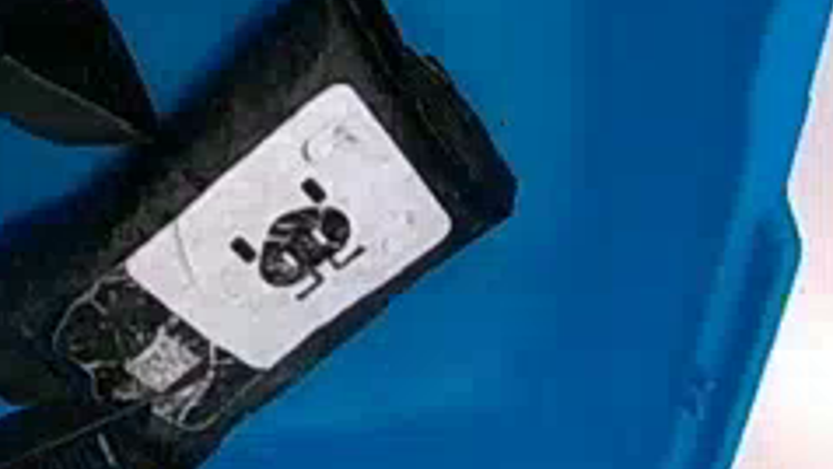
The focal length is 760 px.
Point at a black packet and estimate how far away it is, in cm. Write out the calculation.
Position in the image: (169, 302)
Edges: (132, 154), (310, 365)
Size in pixels = √((310 − 132)² + (365 − 154)²) = 276 px
Physical size ≈ 7.2 cm
Distance from the camera = focal length × physical size ÷ size in pixels = 760 × 7.2 ÷ 276 = 19.8 cm
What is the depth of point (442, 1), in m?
0.195
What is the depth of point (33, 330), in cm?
17.9
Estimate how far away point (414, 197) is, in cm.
19.1
